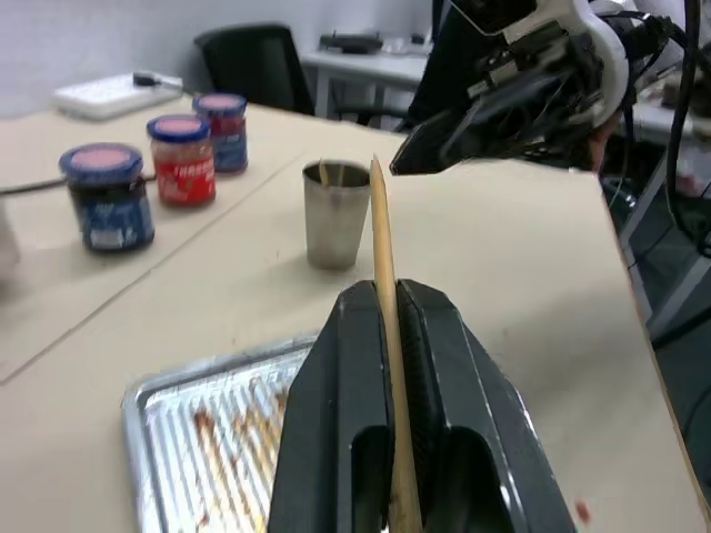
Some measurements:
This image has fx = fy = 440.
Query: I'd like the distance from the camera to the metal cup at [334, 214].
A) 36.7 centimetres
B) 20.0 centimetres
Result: A)
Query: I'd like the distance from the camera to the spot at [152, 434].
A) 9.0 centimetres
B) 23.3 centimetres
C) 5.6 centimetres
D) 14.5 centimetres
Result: B)
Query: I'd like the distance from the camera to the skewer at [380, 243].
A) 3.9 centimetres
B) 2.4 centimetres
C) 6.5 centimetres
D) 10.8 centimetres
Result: D)
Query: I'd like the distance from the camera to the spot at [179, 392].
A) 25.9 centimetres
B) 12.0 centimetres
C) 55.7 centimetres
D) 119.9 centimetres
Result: A)
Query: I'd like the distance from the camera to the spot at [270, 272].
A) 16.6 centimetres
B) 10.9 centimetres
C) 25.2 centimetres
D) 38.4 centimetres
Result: D)
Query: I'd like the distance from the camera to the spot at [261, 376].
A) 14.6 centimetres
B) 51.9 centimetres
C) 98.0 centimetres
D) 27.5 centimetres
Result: D)
